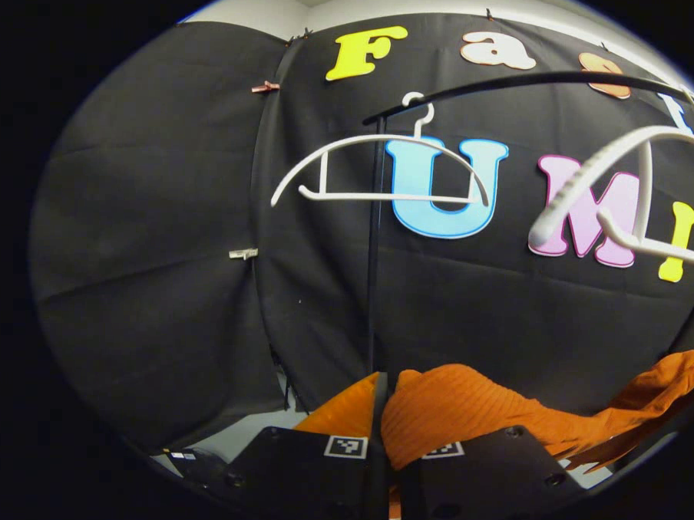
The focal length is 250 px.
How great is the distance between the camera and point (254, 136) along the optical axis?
0.797 meters

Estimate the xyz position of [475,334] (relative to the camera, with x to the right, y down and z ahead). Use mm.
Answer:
(370, 257, 622)

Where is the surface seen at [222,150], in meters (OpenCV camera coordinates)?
(-0.460, -0.422, 0.706)

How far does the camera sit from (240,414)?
91.5cm

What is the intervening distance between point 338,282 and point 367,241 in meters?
0.210

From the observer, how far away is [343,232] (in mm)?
768

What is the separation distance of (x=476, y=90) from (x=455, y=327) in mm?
677

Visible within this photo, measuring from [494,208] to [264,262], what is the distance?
2.597 ft

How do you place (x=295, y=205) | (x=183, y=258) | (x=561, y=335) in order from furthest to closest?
(x=295, y=205), (x=183, y=258), (x=561, y=335)

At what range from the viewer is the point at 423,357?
0.751 metres

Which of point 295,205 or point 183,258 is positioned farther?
point 295,205

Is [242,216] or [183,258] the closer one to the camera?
[183,258]

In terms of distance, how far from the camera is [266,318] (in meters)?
0.935

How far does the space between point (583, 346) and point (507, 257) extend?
0.427m

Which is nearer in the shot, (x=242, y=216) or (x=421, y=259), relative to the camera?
(x=421, y=259)

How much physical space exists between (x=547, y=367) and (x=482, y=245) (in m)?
0.516

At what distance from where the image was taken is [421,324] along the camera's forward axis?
717mm

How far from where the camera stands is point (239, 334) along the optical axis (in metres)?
0.868

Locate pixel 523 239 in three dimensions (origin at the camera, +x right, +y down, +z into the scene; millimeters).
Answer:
(428, -58, 488)

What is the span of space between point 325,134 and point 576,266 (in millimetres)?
878

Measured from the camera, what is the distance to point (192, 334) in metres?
0.703

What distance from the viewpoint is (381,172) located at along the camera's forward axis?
15.98 inches

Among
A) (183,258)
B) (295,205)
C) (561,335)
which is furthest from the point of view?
(295,205)
